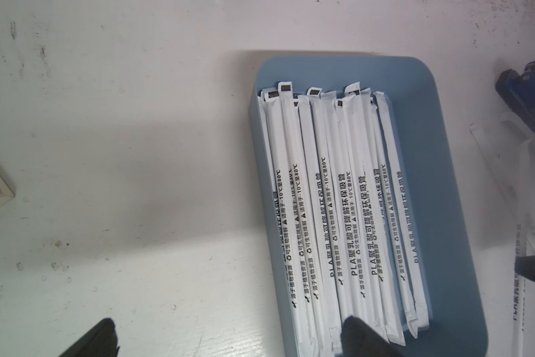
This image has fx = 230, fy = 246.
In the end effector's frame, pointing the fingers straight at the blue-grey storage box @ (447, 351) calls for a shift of 20 cm right and 13 cm down.
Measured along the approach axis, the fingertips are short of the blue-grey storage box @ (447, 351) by 7 cm.
